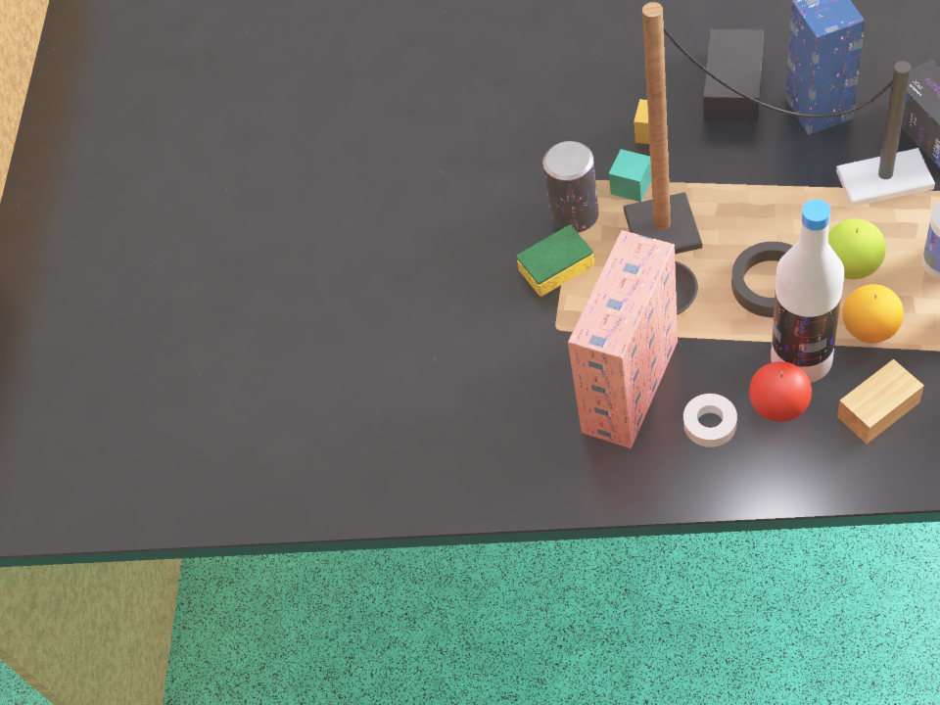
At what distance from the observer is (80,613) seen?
7.657 ft

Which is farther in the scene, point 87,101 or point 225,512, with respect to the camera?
point 87,101

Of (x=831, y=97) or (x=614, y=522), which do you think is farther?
(x=831, y=97)

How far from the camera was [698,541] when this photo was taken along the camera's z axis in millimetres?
2706

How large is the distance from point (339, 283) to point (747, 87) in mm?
628

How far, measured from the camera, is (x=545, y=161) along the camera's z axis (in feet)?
6.15

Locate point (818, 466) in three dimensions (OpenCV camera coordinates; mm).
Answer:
(418, 137, 1719)

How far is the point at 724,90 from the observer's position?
1991 millimetres

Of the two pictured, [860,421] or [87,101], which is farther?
[87,101]

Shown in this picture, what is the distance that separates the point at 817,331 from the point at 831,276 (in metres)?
0.09

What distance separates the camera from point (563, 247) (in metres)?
1.91

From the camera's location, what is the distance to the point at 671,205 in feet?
6.37

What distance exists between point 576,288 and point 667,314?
19.9cm

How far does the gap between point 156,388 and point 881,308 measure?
3.096 ft

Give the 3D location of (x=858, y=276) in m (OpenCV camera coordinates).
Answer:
(0.494, -0.097, 1.822)

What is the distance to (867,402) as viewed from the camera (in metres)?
1.71

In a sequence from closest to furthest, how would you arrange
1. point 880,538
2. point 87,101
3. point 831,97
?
point 831,97, point 87,101, point 880,538

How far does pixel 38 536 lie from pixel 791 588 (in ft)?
4.63

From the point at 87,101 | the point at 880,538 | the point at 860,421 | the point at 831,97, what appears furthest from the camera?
the point at 880,538

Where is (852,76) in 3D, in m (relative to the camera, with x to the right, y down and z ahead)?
(0.513, -0.370, 1.921)

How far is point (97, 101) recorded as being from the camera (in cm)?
222.5

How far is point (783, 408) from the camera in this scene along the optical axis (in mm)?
1712

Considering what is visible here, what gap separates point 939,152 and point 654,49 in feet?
1.65
